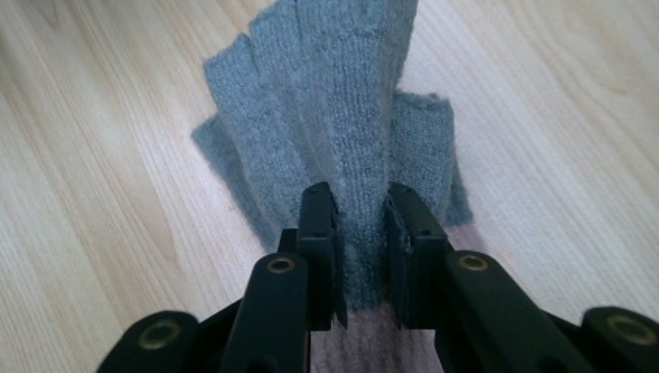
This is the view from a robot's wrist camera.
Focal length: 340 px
Not the pixel distance, the real one: how far is the point at [655, 209] from the point at [126, 151], in centimetres? Reply in plain English. Answer: That's roughly 26.1 cm.
Not the pixel distance, the real one: how far is the point at [513, 297] from the point at [42, 47], in centimetres? Reply in plain English. Answer: That's roughly 24.4 cm.
Not the pixel distance, the real one: how far is the point at [174, 299] from the point at [47, 233], in centimetres? Reply in plain English. Answer: That's roughly 7.6 cm.
distance from camera to the point at [655, 209], in centimetres? Reply in plain English. Answer: 15.9 cm from the camera.
Report the depth value at the point at [513, 297]. (in centimetres) Reply in plain English. Answer: It's 5.9 cm away.
Looking at this photo, what's the depth of the point at [174, 299], in centimetres? Reply in plain English. Answer: 16.6 cm.
What's the camera depth reading for the point at [350, 219], in centimetres? Reply in plain English. Answer: Depth: 9.5 cm.
